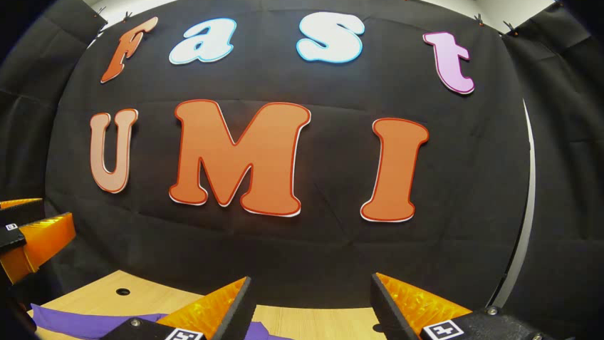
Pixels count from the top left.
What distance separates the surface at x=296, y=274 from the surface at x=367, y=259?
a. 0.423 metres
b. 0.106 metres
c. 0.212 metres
c
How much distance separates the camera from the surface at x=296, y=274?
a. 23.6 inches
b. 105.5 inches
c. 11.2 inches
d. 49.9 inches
a
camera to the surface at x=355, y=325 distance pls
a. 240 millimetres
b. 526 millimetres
b
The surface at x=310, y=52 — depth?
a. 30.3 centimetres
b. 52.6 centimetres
b
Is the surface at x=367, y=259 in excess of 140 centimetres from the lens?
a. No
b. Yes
a
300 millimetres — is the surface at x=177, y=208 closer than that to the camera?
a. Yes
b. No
b
